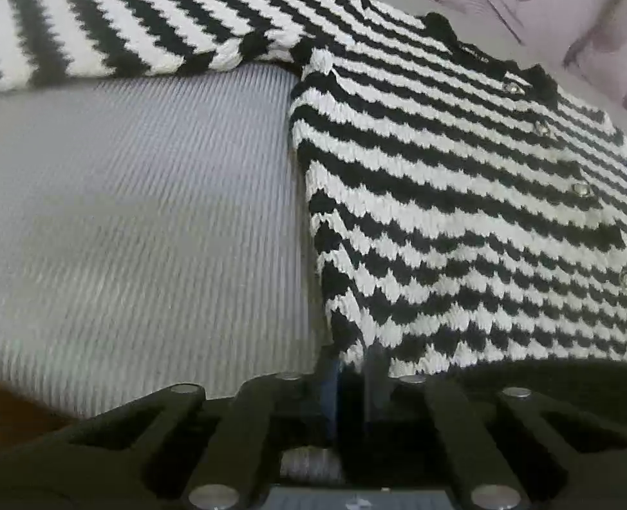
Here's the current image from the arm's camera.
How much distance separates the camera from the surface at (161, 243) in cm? 18.5 centimeters.
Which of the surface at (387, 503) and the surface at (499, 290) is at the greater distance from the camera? The surface at (499, 290).
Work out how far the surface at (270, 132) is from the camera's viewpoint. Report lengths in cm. 25.7 centimeters.
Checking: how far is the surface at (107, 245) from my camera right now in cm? 17.5 centimeters.
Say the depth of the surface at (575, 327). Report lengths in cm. 23.7 centimeters.
